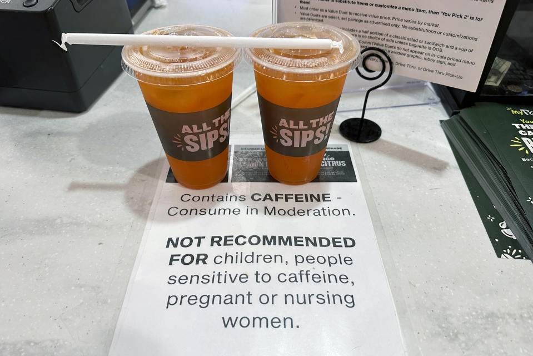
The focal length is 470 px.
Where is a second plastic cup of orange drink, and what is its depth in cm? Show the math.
Position in the image: (188, 100)
Edges: (171, 26), (207, 187)
Size in the image = √((207 - 171)² + (187 - 26)²) = 165 px
Physical size ≈ 13.5 cm
Depth = focal length · physical size / size in the image = 470 · 13.5 / 165 = 38.5 cm
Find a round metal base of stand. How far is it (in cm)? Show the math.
Position in the image: (364, 133)
Edges: (339, 127), (380, 133)
Size in the image = √((380 - 339)² + (133 - 127)²) = 41 px
Physical size ≈ 4.6 cm
Depth = focal length · physical size / size in the image = 470 · 4.6 / 41 = 52.7 cm
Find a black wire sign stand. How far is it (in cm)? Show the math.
Position in the image: (362, 123)
Edges: (357, 141), (379, 49)
Size in the image = √((379 - 357)² + (141 - 49)²) = 95 px
Physical size ≈ 10.3 cm
Depth = focal length · physical size / size in the image = 470 · 10.3 / 95 = 51.0 cm
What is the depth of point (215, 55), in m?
0.38
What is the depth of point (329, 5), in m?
0.45
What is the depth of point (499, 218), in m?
0.42
